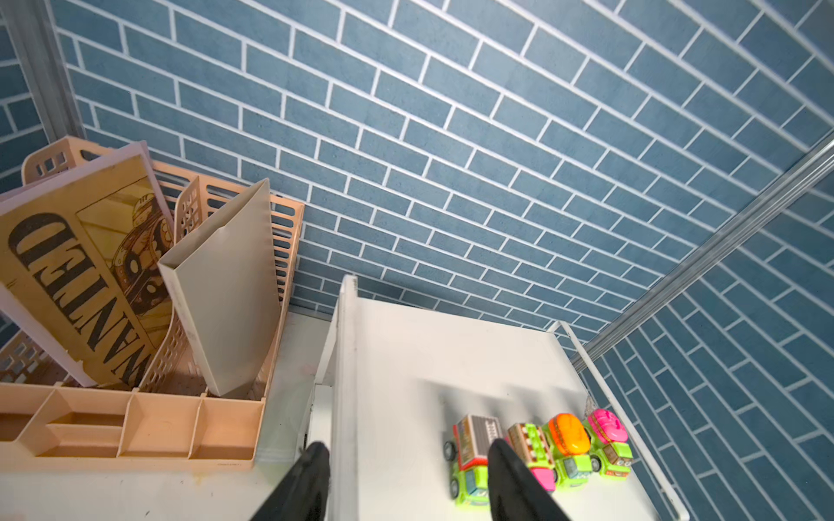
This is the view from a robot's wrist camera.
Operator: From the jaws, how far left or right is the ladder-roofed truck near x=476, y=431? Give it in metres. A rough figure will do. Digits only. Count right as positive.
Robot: 0.05
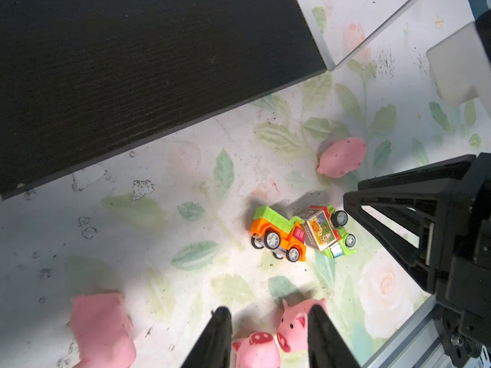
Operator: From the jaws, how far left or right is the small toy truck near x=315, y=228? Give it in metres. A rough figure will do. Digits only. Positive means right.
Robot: 0.04
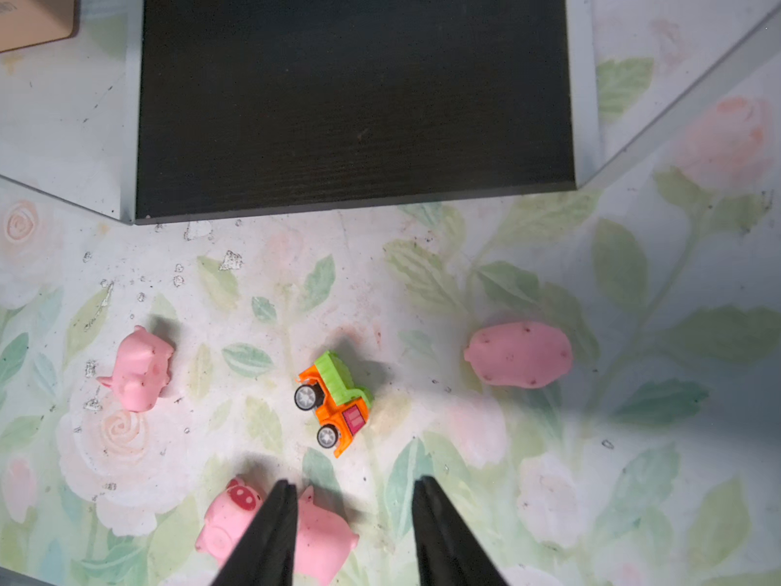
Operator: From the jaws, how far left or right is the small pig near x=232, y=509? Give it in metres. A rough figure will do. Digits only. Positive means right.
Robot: -0.06
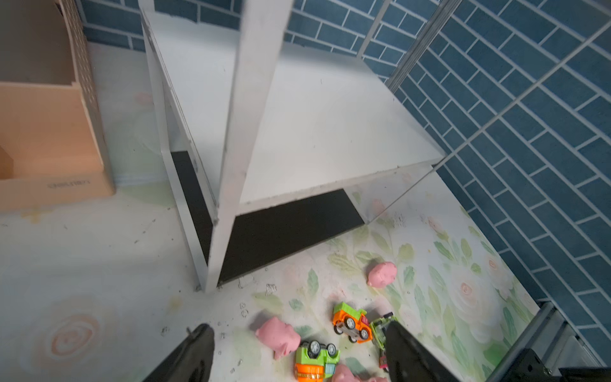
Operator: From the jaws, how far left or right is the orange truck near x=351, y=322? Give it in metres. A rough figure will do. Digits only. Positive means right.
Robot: 0.07
